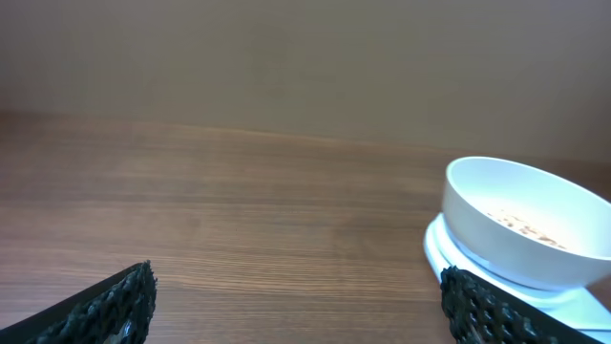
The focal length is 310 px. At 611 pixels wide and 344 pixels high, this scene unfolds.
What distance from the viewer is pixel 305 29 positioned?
0.525 meters

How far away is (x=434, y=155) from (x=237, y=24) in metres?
0.441

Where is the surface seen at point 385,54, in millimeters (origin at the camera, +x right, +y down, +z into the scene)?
(142, -212, 556)

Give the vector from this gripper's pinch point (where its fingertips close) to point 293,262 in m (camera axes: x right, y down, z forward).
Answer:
(-0.012, 0.061, 0.233)

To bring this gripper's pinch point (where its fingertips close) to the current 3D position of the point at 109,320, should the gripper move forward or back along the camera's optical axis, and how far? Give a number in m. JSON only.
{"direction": "back", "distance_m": 0.020}

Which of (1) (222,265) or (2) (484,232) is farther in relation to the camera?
(1) (222,265)

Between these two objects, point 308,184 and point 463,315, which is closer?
point 463,315

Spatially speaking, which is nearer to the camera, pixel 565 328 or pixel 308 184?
pixel 565 328

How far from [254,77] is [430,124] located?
1.188 feet

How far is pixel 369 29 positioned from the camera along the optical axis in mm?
532

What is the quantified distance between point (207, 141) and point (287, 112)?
0.161 meters

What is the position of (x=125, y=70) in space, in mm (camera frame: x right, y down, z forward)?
(-317, -180, 540)

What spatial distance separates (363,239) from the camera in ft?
1.229

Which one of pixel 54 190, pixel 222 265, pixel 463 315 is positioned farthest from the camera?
pixel 54 190

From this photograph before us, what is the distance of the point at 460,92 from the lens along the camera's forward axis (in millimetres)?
601

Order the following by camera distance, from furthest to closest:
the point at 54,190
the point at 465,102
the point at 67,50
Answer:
1. the point at 465,102
2. the point at 67,50
3. the point at 54,190

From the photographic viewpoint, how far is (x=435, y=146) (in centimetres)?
65.9

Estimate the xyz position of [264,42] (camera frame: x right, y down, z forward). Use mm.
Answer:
(-71, -224, 532)

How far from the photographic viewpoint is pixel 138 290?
0.284 feet

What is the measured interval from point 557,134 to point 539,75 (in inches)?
6.13

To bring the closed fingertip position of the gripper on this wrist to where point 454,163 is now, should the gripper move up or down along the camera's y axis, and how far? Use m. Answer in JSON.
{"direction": "up", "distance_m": 0.044}

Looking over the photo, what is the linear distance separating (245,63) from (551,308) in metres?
0.531

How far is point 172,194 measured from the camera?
0.401 m

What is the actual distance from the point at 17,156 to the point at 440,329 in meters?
0.573

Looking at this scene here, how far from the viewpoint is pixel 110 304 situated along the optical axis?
0.075 metres

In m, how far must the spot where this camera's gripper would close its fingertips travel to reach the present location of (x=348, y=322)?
0.209

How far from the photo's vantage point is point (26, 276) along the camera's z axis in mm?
272
